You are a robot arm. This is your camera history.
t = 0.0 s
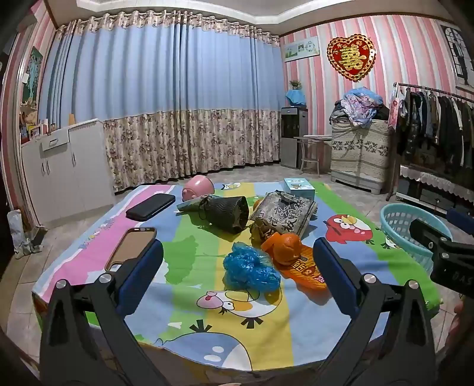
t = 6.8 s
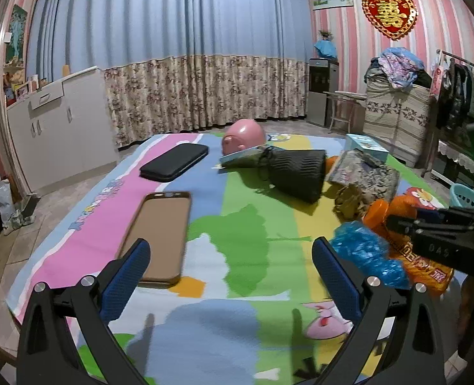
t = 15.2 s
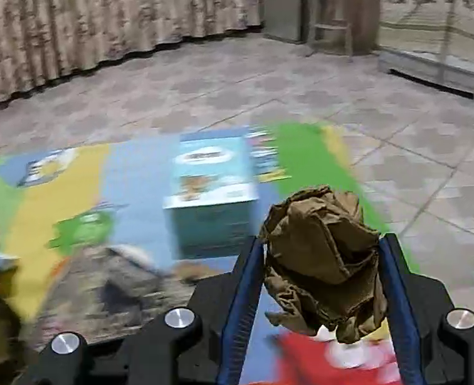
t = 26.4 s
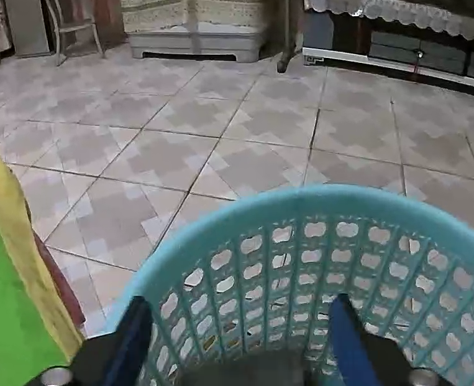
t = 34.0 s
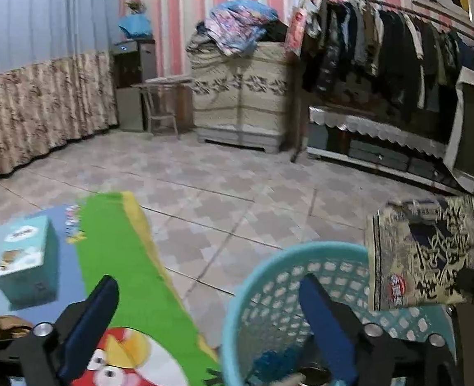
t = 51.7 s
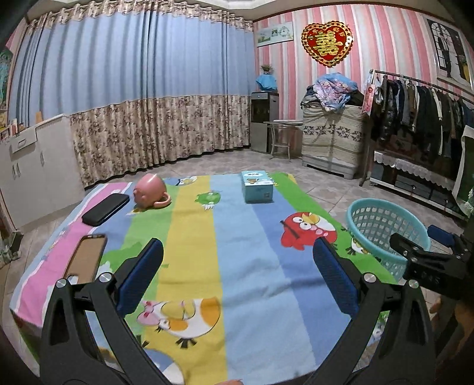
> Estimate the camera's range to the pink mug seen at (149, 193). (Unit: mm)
Roughly 419 mm
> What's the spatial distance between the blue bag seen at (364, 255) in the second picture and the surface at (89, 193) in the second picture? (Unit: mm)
Roughly 409 mm
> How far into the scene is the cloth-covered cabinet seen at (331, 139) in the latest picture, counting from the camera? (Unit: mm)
Roughly 1894 mm
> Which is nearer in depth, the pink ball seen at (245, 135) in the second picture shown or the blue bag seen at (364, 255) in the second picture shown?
The blue bag
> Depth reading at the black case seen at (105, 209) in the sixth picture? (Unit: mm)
Roughly 394 mm
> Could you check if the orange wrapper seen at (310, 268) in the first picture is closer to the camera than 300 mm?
Yes
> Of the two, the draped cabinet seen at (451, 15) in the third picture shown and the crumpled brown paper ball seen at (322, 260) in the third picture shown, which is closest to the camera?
The crumpled brown paper ball
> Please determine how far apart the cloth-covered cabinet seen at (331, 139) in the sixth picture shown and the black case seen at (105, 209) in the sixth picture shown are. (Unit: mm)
Roughly 2194 mm
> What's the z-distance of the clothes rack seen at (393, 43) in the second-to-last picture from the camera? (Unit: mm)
Roughly 1231 mm
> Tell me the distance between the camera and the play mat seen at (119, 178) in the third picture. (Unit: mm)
Roughly 418 mm
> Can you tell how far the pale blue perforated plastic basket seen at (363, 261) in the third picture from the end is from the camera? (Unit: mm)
Roughly 274 mm
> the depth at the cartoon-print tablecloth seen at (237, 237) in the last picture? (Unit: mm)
Roughly 335 mm
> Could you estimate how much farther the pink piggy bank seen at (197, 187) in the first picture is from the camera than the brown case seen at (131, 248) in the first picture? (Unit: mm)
Roughly 174 mm
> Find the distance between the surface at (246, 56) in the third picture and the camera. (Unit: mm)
Roughly 2411 mm
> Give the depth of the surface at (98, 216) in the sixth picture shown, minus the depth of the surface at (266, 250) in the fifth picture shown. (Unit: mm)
-670 mm
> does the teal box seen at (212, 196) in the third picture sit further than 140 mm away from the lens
Yes
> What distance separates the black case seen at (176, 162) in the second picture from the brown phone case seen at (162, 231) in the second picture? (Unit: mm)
Roughly 177 mm
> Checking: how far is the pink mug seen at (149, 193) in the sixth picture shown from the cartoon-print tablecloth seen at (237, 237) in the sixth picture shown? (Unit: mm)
Roughly 246 mm
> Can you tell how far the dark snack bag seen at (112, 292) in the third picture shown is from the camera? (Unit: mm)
Roughly 237 mm
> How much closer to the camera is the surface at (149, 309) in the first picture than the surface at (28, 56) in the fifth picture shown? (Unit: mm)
1311 mm
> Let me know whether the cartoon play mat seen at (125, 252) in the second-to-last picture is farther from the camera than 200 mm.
Yes
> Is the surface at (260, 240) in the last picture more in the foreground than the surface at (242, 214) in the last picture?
Yes
